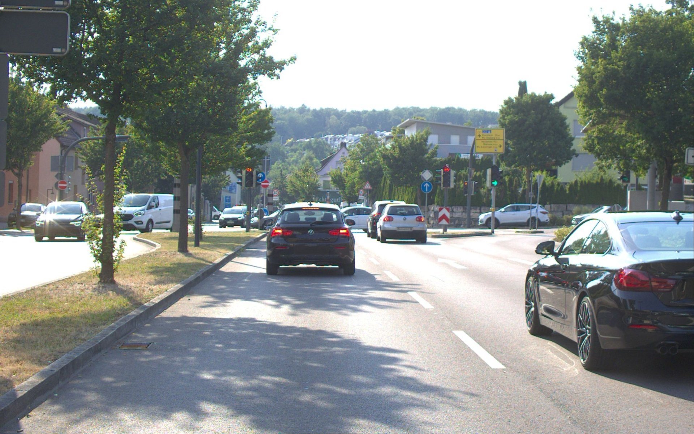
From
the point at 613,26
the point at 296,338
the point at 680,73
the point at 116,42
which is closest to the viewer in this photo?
the point at 296,338

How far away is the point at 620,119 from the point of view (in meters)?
39.5

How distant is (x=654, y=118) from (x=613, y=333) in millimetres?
27266

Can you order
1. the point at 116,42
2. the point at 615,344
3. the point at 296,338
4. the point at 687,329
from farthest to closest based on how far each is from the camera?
the point at 116,42, the point at 296,338, the point at 615,344, the point at 687,329

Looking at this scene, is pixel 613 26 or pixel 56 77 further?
pixel 613 26

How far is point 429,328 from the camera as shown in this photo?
1437 cm

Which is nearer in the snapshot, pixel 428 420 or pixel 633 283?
pixel 428 420

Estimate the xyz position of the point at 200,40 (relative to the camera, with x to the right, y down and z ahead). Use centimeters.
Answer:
(-210, -248, 1804)

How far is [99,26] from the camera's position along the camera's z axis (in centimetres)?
1803

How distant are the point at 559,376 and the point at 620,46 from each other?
28.4 metres

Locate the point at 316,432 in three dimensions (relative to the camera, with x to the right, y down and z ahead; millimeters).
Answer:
(-179, 1411, 8009)

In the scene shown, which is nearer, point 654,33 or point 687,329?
point 687,329

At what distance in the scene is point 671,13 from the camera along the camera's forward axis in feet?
127

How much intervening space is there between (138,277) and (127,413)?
42.7 feet

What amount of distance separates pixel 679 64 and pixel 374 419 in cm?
2915

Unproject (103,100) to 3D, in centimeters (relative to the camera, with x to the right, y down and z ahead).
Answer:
(-393, -181, 2025)

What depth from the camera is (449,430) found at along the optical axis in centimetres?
811

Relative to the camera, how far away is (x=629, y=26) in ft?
125

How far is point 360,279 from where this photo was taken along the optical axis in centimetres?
2339

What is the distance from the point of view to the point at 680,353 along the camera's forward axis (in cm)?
959

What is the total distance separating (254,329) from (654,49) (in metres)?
25.5

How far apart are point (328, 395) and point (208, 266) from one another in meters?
15.5

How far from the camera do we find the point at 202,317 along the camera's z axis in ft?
51.0
